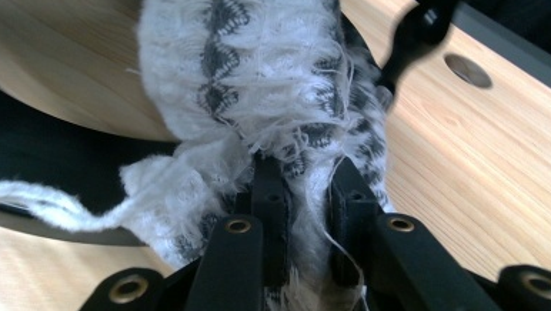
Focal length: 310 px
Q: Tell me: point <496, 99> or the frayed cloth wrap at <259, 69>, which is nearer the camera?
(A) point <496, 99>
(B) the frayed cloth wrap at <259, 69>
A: (B) the frayed cloth wrap at <259, 69>
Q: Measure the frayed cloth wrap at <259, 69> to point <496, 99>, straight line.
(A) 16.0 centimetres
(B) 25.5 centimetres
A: (B) 25.5 centimetres
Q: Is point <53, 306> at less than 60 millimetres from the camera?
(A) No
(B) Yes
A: (A) No
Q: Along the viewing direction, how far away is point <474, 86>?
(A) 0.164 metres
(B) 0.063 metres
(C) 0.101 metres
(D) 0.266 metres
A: (D) 0.266 metres
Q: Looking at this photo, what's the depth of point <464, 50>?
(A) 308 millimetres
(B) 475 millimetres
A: (A) 308 millimetres
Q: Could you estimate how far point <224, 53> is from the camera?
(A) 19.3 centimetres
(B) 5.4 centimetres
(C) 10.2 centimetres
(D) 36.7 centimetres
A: (C) 10.2 centimetres
